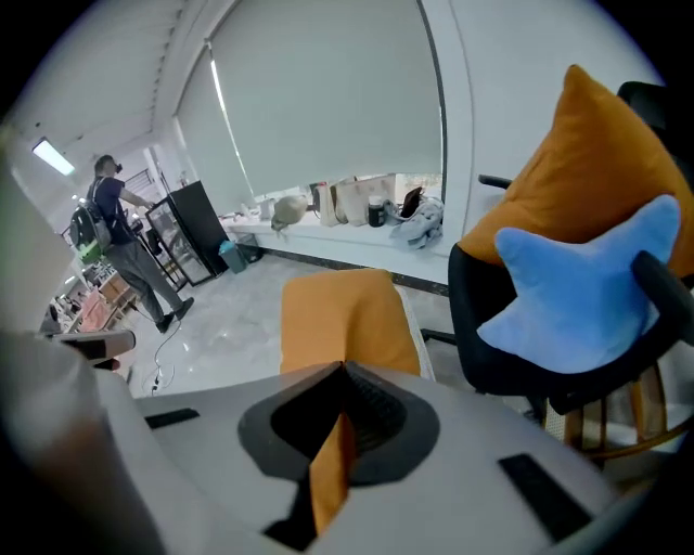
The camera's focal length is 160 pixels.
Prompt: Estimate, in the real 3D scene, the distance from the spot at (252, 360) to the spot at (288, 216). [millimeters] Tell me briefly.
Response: My estimate is 1000 millimetres.

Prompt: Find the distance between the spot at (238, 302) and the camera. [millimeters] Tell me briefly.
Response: About 1192 millimetres from the camera.

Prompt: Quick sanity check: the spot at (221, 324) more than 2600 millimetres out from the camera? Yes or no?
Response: no

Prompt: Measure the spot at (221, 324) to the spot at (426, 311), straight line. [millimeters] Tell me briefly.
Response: 1381 millimetres

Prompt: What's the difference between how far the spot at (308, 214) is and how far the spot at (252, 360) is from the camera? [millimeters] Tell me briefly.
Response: Approximately 479 millimetres.

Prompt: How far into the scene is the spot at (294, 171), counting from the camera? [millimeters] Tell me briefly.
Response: Its depth is about 1081 millimetres.

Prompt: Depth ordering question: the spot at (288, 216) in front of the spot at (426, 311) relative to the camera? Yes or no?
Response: no

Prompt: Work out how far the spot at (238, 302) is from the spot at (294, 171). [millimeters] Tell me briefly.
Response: ~1117 millimetres

